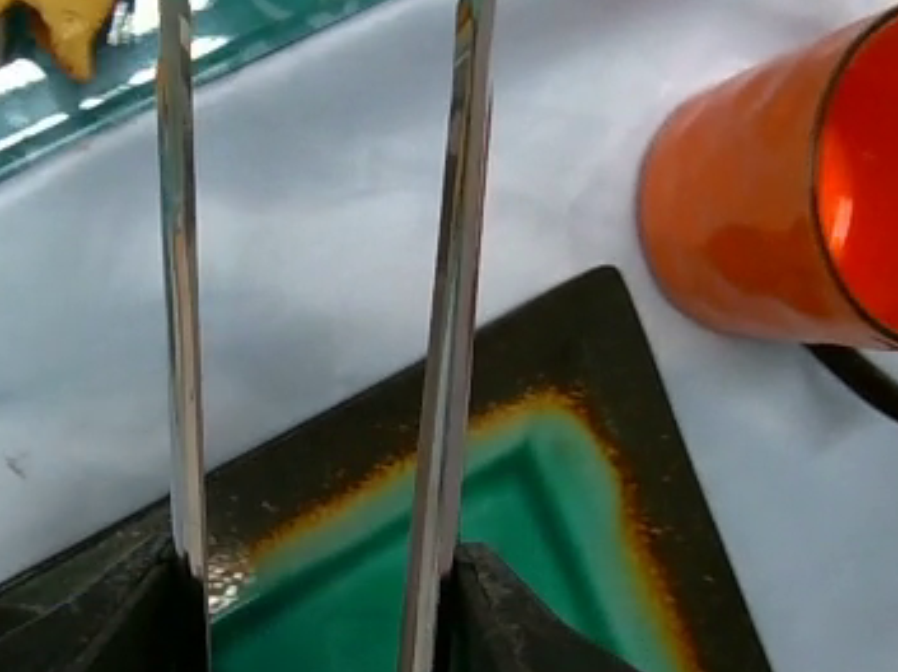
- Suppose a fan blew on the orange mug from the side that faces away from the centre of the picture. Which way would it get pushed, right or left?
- Left
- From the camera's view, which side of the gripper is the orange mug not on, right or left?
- Left
